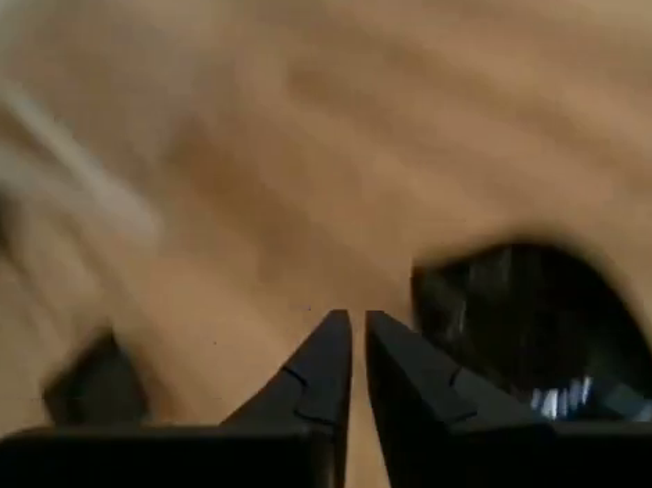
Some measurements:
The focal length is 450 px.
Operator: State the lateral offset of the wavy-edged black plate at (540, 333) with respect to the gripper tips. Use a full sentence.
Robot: The left-right offset of the wavy-edged black plate at (540, 333) with respect to the end effector is 0.088 m to the right.
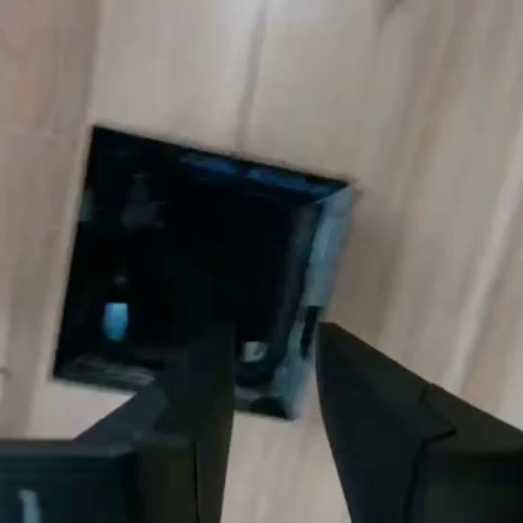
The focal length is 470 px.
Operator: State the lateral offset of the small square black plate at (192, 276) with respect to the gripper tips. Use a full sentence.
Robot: The left-right offset of the small square black plate at (192, 276) with respect to the end effector is 0.022 m to the left.
